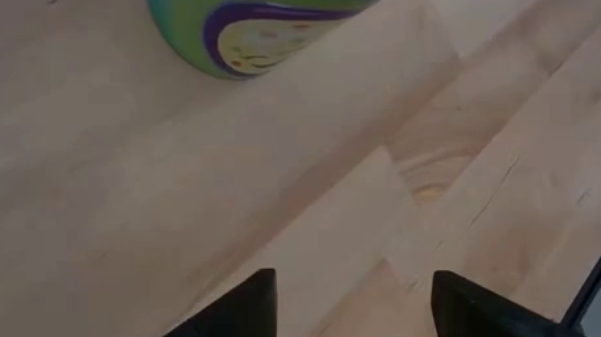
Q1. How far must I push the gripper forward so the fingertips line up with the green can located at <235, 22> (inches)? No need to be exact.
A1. 2 in

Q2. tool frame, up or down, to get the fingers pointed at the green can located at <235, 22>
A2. up

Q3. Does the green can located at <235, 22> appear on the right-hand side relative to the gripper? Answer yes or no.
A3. no

